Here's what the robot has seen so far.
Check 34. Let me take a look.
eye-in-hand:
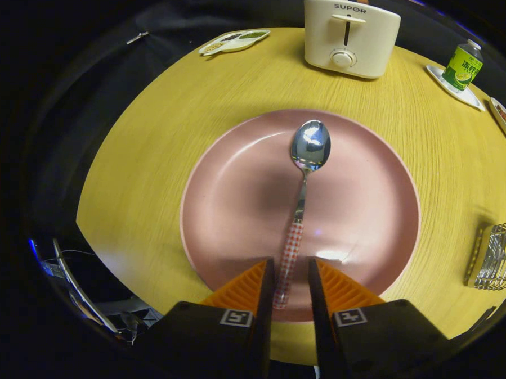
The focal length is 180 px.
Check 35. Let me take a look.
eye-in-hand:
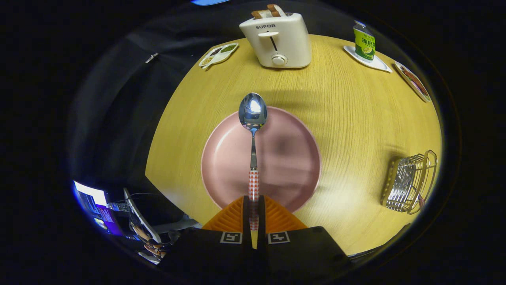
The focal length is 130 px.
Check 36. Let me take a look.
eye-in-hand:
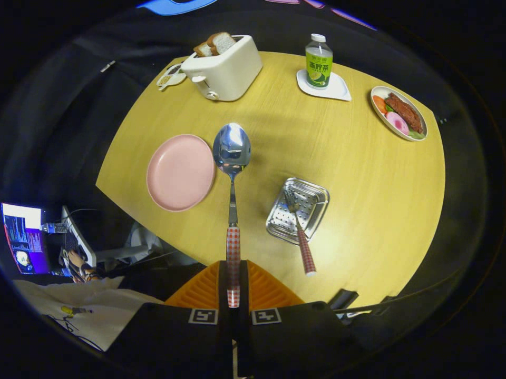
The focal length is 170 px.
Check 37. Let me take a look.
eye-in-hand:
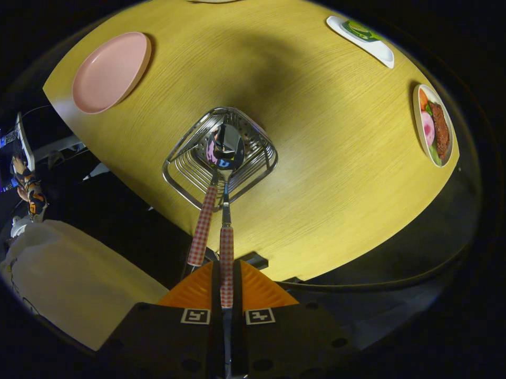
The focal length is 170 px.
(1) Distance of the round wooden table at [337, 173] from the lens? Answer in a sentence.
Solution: From the lens, the round wooden table at [337, 173] is about 251 mm away.
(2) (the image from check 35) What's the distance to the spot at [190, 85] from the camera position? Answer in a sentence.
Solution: The estimated depth of the spot at [190, 85] from the camera is 381 mm.
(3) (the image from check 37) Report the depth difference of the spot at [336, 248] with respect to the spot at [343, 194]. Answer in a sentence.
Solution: Relative to the spot at [343, 194], the spot at [336, 248] is further back by 69 mm.
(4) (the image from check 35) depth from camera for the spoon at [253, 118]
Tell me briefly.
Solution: The depth at the spoon at [253, 118] is 174 mm.
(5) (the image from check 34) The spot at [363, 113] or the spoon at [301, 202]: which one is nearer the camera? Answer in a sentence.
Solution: Comparing how far the spot at [363, 113] and the spoon at [301, 202] are from the camera, the nearer is the spoon at [301, 202].
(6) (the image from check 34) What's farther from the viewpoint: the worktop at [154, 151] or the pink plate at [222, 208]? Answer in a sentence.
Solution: Checking the worktop at [154, 151] against the pink plate at [222, 208], the farther from the camera turns out to be the worktop.
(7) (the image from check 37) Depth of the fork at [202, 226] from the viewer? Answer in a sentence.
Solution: Relative to the camera, the fork at [202, 226] sits at a depth of 145 mm.
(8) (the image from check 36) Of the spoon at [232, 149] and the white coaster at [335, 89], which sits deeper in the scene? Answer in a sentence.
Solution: Between the spoon at [232, 149] and the white coaster at [335, 89], the one lying at greater depth is the white coaster.
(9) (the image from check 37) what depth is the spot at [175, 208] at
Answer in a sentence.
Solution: The spot at [175, 208] lies at roughly 292 mm from the camera.
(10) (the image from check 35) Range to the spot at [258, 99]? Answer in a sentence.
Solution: The spot at [258, 99] lies at roughly 172 mm from the camera.
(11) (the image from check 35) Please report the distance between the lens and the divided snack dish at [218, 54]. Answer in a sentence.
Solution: Along the camera's viewing axis, the divided snack dish at [218, 54] is 377 mm out.
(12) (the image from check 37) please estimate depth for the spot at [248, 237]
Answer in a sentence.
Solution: From where the picture was taken, the spot at [248, 237] is about 317 mm away.
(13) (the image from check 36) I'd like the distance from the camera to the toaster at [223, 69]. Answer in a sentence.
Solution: Along the camera's viewing axis, the toaster at [223, 69] is 275 mm out.
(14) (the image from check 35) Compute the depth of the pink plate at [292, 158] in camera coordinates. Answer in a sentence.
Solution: From the lens, the pink plate at [292, 158] is about 189 mm away.
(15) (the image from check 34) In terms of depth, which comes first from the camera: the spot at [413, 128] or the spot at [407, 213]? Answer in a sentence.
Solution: In the comparison between the spot at [413, 128] and the spot at [407, 213], the closer to the camera is the spot at [407, 213].
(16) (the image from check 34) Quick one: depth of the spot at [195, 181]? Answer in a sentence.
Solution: From where the picture was taken, the spot at [195, 181] is about 158 mm away.
